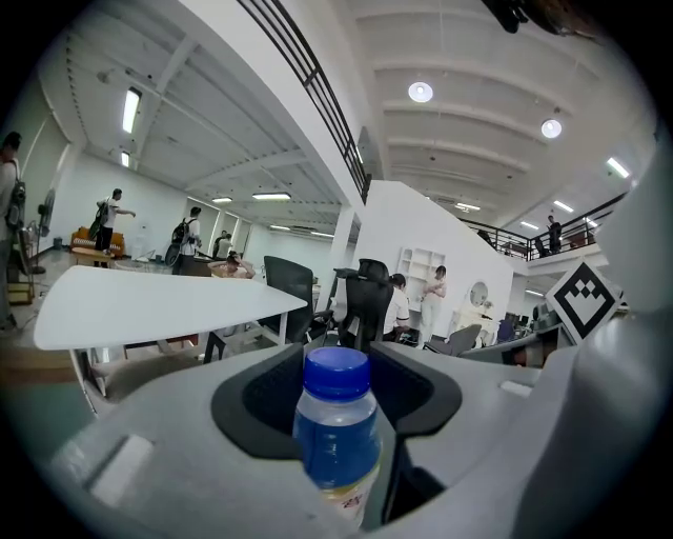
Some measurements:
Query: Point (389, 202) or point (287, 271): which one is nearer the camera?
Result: point (287, 271)
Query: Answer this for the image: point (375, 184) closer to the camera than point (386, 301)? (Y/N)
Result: N
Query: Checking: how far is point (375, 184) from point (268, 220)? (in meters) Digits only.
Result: 3.82
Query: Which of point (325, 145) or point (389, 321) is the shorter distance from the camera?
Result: point (389, 321)
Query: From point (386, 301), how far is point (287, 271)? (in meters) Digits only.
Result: 0.77
